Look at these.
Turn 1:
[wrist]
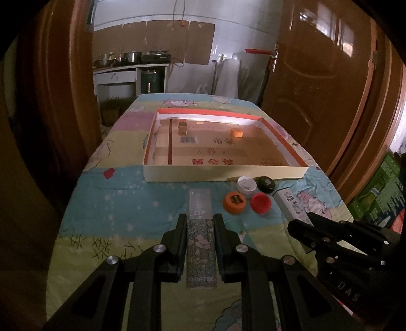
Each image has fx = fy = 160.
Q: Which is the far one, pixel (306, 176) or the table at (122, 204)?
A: pixel (306, 176)
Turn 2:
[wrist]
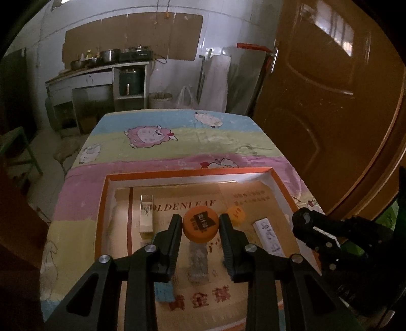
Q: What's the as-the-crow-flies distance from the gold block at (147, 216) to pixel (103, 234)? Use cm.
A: 6.6 cm
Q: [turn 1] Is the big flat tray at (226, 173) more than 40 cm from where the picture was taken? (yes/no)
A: no
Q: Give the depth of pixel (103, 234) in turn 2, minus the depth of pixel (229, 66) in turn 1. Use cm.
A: -102.6 cm
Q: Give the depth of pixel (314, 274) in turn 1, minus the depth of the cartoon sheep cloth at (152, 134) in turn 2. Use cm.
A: -22.5 cm
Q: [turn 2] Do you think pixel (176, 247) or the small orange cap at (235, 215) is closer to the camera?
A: pixel (176, 247)
